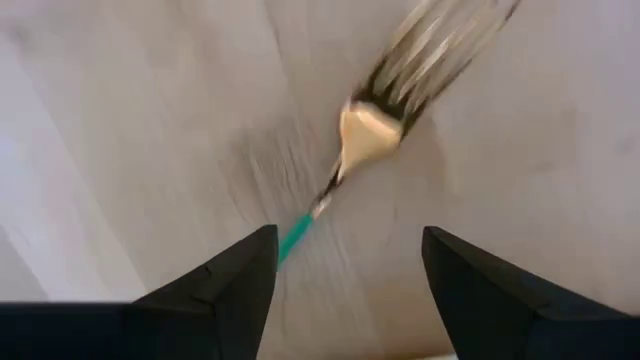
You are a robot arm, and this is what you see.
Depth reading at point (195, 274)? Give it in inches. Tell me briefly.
Along the camera's viewing axis, point (195, 274) is 2.7 inches out.
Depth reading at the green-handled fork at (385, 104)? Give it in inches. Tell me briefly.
Along the camera's viewing axis, the green-handled fork at (385, 104) is 4.9 inches out.
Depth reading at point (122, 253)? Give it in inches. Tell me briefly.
Along the camera's viewing axis, point (122, 253) is 5.8 inches out.
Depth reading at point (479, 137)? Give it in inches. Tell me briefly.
Along the camera's viewing axis, point (479, 137) is 5.0 inches out.
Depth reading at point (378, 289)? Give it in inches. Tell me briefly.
Along the camera's viewing axis, point (378, 289) is 5.7 inches out.
